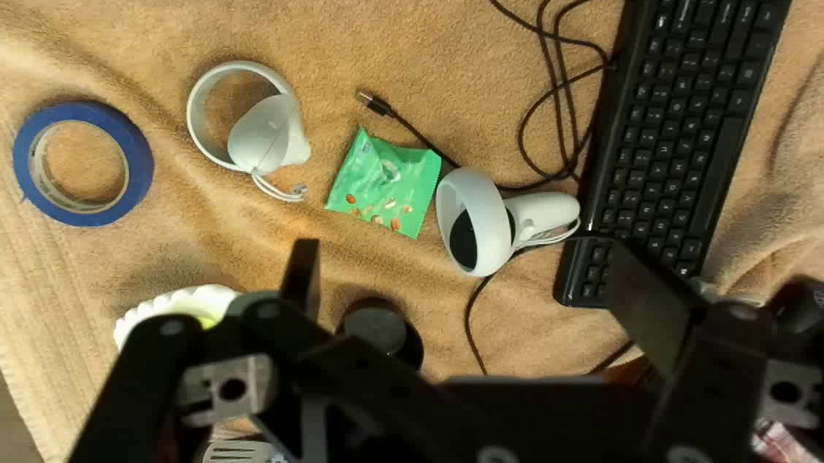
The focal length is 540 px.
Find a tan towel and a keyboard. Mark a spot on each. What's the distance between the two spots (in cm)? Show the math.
Tan towel: pixel (401, 32), depth: about 45.3 cm
Keyboard: pixel (686, 104), depth: about 46.8 cm
Offset in the image plane: about 25.6 cm
Depth offset = 46.8 - 45.3 = 1.5 cm
Straight-line distance = sqrt(offset in the image plane^2 + depth offset^2) = sqrt(25.6^2 + 1.5^2) = 25.6 cm
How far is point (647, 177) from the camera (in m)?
0.486
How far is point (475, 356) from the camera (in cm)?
55.4
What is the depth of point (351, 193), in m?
0.476
